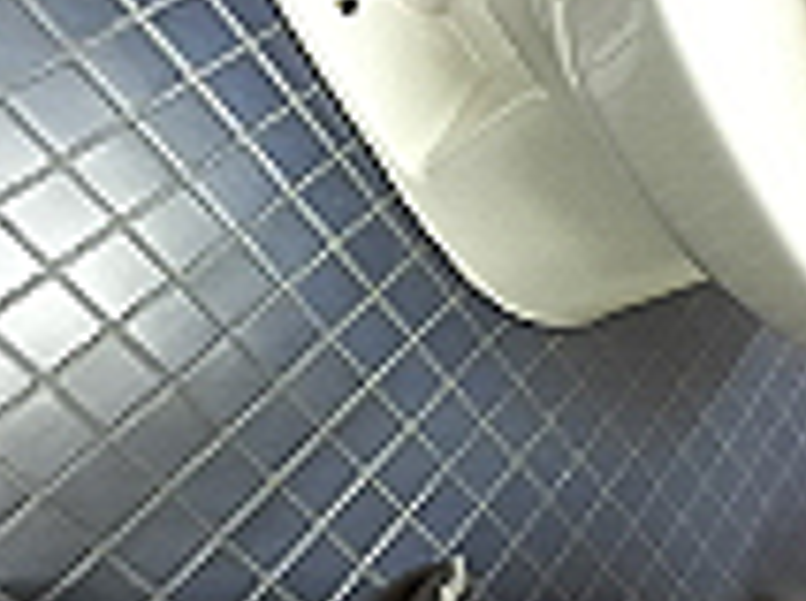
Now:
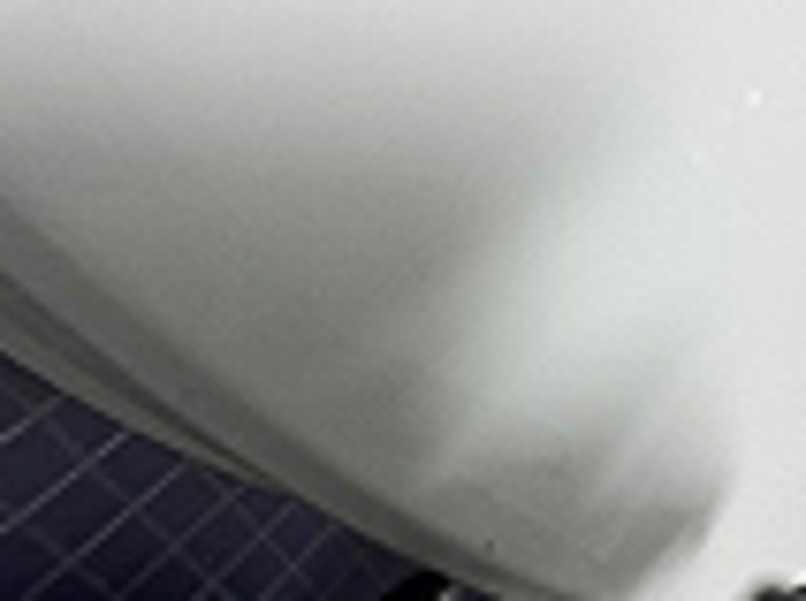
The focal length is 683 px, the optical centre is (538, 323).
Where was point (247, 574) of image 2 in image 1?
[654, 588]
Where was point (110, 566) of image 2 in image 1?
[570, 580]
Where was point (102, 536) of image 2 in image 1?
[564, 555]
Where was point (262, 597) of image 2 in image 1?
out of view
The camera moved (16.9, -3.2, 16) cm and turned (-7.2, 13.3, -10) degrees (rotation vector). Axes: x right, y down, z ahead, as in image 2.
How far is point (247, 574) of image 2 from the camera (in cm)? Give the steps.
In image 1: (654, 588)
Lens distortion: small
With the camera's turn undone = (654, 588) rotated by (7.2, -13.3, 10) degrees = (455, 494)
Shift in x = 455 - 247 = 208 px
Pixels from centre = 455 - 538 = -83 px
Depth = (focal length * move right - pixels from centre * move ahead) / shift = (683 * 16.9 - (-83) * 16) / 208 = (11542.7 - (-1328)) / 208 = 12870.7 / 208 = 61.9 cm
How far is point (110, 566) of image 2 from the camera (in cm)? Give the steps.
In image 1: (570, 580)
Lens distortion: small
With the camera's turn undone = (570, 580) rotated by (7.2, -13.3, 10) degrees = (375, 479)
Shift in x = 375 - 110 = 265 px
Pixels from centre = 375 - 538 = -163 px
Depth = (focal length * move right - pixels from centre * move ahead) / shift = (683 * 16.9 - (-163) * 16) / 265 = (11542.7 - (-2608)) / 265 = 14150.7 / 265 = 53.4 cm
